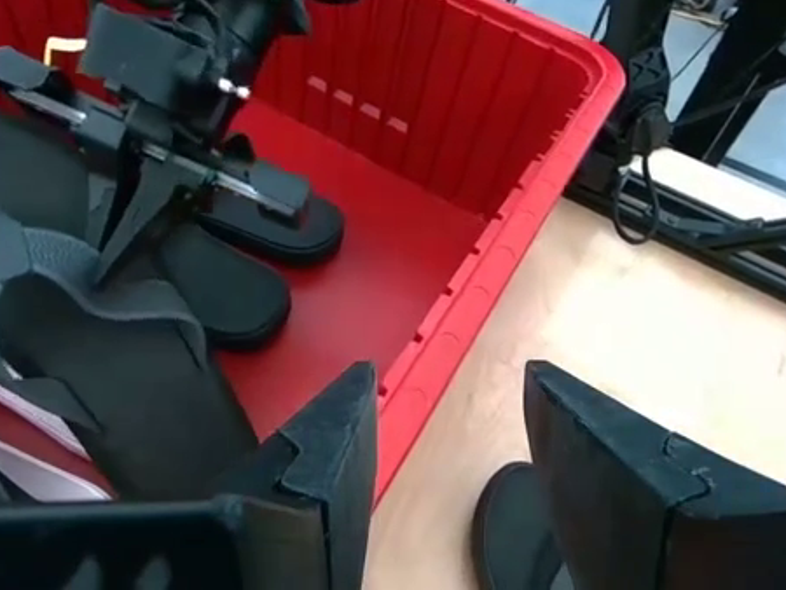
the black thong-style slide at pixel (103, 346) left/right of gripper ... left
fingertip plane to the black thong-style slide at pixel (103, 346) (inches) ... 6.4
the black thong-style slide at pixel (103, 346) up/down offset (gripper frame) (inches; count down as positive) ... 2.9
